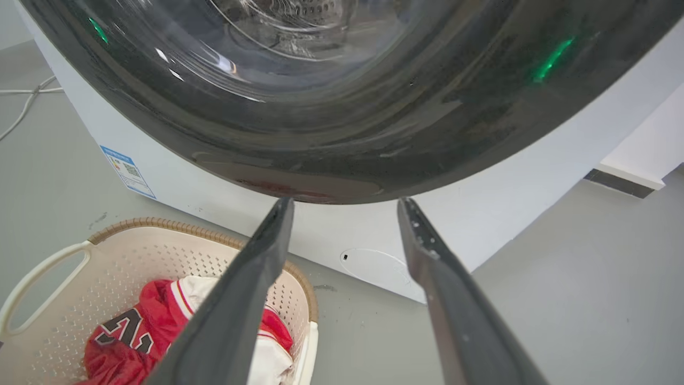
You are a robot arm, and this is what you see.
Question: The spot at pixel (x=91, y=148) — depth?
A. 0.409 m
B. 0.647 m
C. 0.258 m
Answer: B

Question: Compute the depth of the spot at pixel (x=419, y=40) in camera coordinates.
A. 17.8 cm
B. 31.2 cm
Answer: A

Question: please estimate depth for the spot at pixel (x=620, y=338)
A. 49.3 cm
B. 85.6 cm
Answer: A

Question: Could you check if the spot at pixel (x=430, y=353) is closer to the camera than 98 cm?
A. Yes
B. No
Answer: A

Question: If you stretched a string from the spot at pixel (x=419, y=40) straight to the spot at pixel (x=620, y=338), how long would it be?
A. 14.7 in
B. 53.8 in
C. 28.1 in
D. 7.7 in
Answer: C

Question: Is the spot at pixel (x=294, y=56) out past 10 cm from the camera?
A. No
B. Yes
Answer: B

